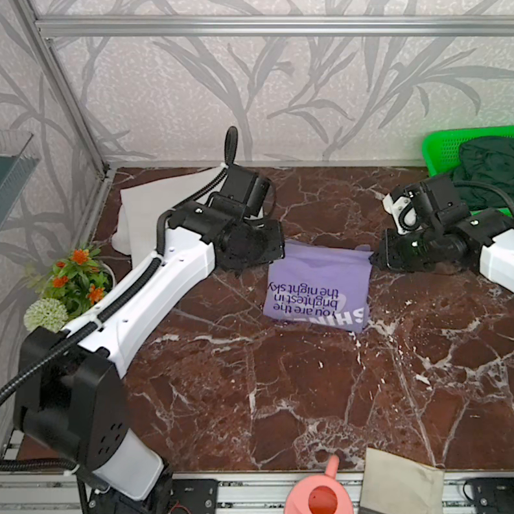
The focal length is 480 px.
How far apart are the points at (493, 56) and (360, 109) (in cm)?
31.8
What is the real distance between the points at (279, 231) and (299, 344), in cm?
29.1
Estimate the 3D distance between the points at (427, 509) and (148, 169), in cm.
97.3
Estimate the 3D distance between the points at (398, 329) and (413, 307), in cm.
6.4
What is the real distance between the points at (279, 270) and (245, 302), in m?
0.164
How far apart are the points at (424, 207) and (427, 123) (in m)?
0.566
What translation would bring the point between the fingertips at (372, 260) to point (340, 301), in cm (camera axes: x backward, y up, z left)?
-3.3, -8.0, 5.5
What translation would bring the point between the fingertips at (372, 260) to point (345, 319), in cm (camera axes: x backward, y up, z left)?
-4.4, -11.7, 4.6
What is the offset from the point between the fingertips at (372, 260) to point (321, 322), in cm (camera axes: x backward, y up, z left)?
-5.4, -12.5, 9.1
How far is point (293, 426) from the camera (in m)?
0.831
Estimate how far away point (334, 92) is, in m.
1.127
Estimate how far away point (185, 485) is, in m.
0.762
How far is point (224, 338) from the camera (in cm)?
93.4
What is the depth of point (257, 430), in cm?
83.0
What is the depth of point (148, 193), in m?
1.156
